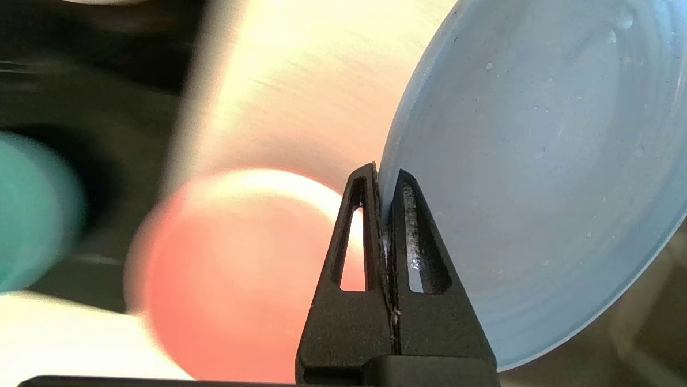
The camera is separated from the grey-blue plate located at (546, 155) by 7.3 inches.
The actual distance between the grey-blue plate located at (546, 155) and the surface at (194, 13) is close to 10.8 inches.
In camera coordinates, the surface at (198, 320) has a depth of 13.1 inches.
